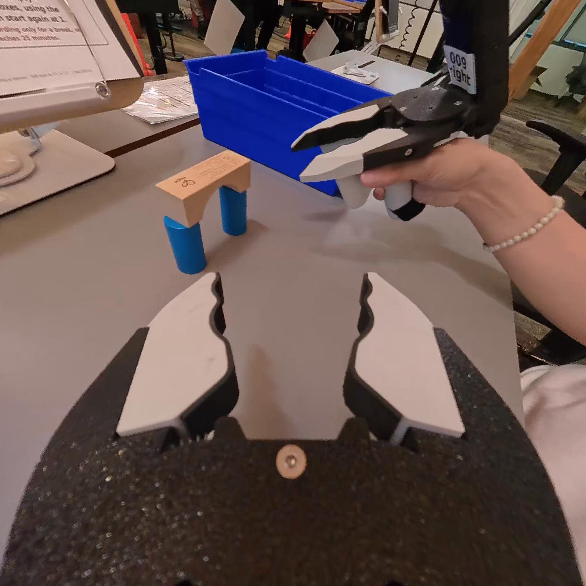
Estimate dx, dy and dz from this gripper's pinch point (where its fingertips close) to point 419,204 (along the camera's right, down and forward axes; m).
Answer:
(0.142, -0.088, 0.132)

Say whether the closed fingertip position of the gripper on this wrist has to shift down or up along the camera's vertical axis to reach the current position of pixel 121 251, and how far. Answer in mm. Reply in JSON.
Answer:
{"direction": "up", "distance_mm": 33}

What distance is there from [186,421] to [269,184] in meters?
0.381

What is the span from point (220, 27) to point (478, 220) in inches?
140.09

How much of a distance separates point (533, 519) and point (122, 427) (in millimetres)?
86

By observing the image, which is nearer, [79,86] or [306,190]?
[79,86]

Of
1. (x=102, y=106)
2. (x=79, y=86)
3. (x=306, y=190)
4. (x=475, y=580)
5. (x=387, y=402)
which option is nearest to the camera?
(x=475, y=580)

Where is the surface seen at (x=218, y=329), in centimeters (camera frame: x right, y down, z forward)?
(-3.1, 1.5, 10.2)

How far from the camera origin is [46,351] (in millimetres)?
194

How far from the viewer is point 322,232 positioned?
0.335 meters

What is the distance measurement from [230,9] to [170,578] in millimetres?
3757

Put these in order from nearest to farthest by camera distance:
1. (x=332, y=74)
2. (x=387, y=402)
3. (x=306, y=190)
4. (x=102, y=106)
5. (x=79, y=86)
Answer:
(x=387, y=402), (x=79, y=86), (x=102, y=106), (x=306, y=190), (x=332, y=74)

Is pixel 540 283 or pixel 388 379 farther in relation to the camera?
pixel 540 283

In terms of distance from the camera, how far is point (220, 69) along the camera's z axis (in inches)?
16.33

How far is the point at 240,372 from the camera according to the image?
0.678 feet

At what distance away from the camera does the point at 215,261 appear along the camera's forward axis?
0.275 metres

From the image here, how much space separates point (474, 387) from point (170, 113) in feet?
2.052

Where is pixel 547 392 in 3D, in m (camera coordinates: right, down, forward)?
(0.258, 0.101, 0.249)

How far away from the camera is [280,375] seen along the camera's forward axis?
210mm

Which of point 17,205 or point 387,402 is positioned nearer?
point 387,402

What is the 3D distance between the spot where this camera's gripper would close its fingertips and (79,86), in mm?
298

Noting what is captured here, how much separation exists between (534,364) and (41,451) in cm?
52.9

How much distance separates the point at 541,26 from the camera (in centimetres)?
231.3

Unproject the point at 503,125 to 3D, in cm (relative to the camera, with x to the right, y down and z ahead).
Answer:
(301.0, -239.1, 351.1)

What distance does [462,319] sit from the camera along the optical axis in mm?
278

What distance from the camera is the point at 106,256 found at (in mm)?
257

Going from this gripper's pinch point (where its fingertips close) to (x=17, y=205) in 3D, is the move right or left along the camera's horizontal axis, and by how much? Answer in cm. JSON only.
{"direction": "left", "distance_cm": 30.5}
